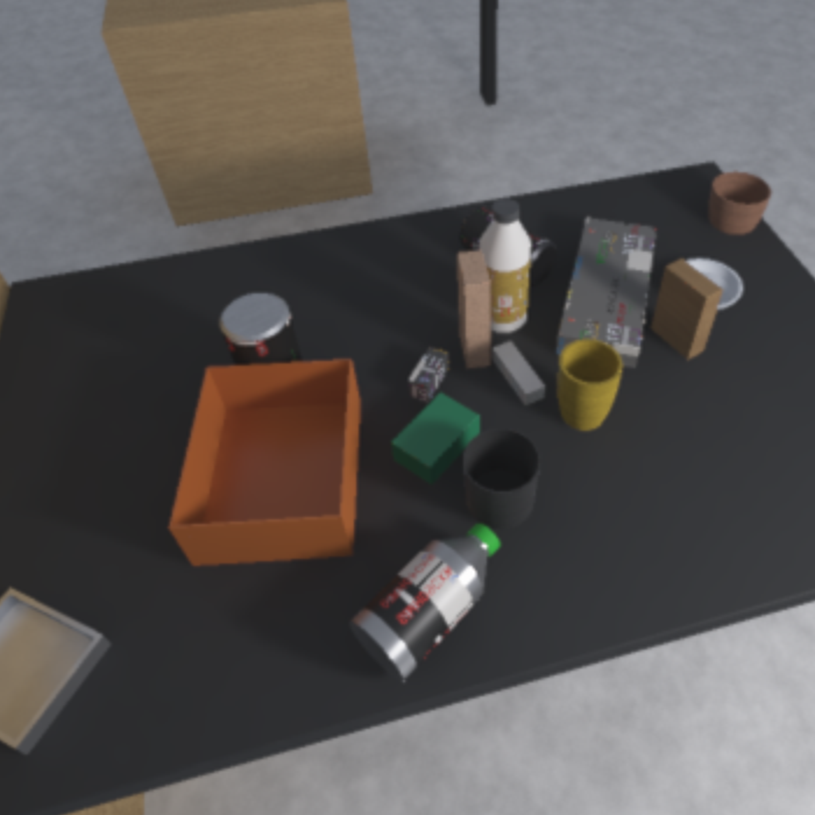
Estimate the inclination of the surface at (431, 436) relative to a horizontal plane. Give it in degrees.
Approx. 0°

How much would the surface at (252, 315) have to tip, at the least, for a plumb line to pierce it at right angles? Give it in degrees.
Approx. 0°

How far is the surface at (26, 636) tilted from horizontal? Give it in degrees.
Approx. 0°

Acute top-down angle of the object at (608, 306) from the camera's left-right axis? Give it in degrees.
Approx. 73°

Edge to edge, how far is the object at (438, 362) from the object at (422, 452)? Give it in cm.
Approx. 2 cm

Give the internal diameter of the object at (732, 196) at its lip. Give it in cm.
Approx. 8 cm

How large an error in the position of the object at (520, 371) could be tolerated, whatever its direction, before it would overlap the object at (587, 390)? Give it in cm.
Approx. 2 cm

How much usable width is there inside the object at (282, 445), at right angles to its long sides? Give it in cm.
Approx. 15 cm

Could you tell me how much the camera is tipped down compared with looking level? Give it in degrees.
Approx. 52°

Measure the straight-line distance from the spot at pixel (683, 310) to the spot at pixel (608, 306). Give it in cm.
Approx. 9 cm

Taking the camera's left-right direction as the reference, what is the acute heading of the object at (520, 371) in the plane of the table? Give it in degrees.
Approx. 66°

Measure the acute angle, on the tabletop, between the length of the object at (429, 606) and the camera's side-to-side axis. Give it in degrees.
Approx. 45°

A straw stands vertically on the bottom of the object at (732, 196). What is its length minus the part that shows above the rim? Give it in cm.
Approx. 5 cm

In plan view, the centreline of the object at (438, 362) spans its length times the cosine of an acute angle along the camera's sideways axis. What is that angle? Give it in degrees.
Approx. 63°

